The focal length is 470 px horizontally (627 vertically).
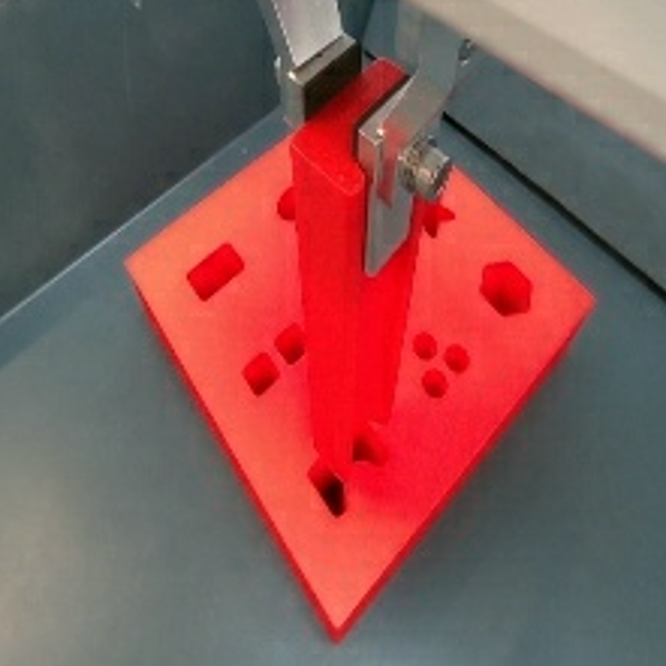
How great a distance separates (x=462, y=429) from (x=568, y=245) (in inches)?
7.68

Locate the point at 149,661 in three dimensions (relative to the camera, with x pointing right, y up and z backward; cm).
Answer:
(-10.3, -13.9, -26.5)

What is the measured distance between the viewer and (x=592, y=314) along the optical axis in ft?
1.187

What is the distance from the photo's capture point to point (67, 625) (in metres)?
0.272

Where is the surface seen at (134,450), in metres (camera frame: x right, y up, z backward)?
(-0.134, -0.059, -0.316)

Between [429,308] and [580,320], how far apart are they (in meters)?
0.097

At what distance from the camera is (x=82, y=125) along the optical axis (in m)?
0.349

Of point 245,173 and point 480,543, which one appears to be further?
point 245,173

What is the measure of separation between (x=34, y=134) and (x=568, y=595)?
421mm

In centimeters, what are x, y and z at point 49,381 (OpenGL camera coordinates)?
(-20.6, -2.6, -33.7)

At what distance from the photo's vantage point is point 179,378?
33.9cm

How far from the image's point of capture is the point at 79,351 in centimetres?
34.7

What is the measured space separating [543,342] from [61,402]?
32.8 cm

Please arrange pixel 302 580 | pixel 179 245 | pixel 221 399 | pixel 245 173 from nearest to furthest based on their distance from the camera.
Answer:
1. pixel 302 580
2. pixel 221 399
3. pixel 179 245
4. pixel 245 173

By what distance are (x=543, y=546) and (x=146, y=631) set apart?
0.788 ft

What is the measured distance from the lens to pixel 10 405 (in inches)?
12.93

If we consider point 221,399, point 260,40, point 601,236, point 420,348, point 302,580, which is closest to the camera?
point 302,580

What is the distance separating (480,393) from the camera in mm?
280

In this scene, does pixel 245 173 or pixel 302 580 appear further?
pixel 245 173

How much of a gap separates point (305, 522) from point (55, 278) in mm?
268

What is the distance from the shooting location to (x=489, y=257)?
322 mm

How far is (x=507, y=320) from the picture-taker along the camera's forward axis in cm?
30.1

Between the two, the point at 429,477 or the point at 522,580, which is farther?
the point at 522,580
